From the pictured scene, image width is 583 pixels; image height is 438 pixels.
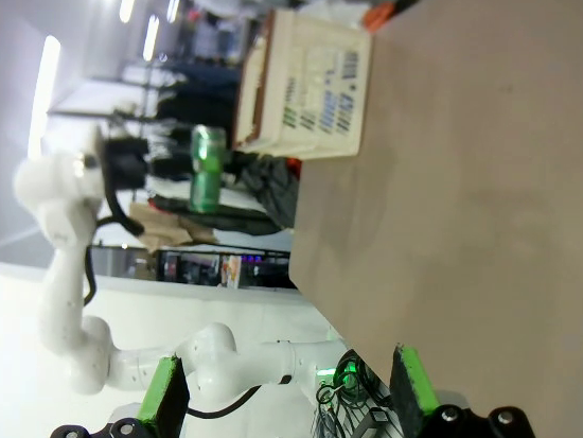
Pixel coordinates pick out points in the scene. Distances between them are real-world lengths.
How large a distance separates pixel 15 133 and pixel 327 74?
1.975 metres

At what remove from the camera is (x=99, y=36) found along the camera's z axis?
1.921 meters

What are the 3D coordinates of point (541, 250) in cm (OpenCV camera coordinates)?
(23.4, 2.6, 31.5)

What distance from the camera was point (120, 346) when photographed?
5.384 feet

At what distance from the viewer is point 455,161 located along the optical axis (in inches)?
18.05

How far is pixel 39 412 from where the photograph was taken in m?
1.534

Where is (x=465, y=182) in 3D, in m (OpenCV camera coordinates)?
(0.208, -0.045, 0.436)

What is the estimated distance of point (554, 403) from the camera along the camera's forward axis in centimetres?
26.1

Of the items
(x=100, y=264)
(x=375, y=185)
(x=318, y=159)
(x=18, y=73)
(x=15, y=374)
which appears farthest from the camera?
(x=100, y=264)

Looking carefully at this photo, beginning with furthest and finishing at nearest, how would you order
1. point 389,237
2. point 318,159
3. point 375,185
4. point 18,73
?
point 18,73 → point 318,159 → point 375,185 → point 389,237

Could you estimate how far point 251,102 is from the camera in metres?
0.994

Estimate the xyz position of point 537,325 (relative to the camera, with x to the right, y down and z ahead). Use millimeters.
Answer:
(229, 94, 304)

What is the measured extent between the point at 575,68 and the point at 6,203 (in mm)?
2440

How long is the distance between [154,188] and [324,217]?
3.375 ft

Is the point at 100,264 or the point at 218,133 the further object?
the point at 100,264

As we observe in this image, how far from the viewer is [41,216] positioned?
0.567 metres

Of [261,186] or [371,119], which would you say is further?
[261,186]

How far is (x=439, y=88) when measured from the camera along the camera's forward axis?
0.498 metres

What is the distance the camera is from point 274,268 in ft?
9.037

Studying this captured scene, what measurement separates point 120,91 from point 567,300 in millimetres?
2209

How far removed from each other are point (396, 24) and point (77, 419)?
2.084 m

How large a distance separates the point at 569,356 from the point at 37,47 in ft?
8.397

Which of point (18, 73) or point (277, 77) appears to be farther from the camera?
point (18, 73)
